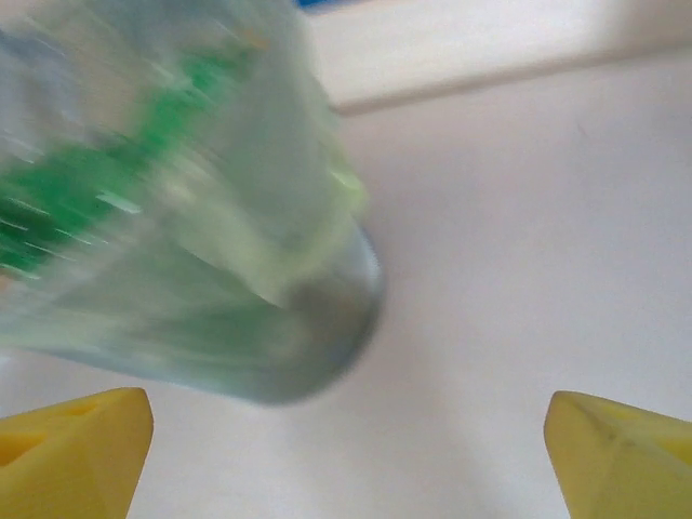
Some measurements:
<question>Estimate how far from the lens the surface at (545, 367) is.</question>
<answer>13.4 inches</answer>
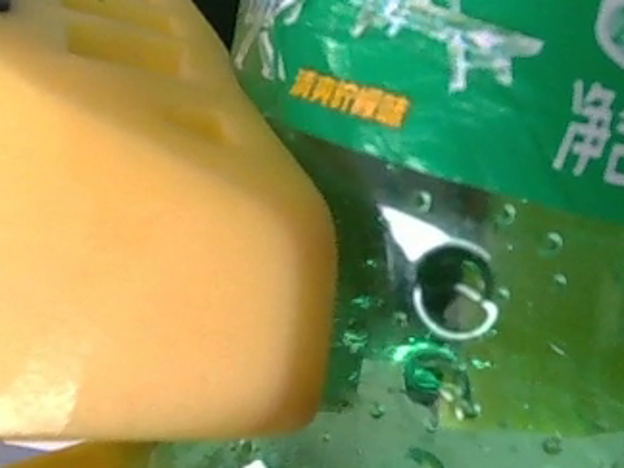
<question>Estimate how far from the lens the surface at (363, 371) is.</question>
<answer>2.5 inches</answer>
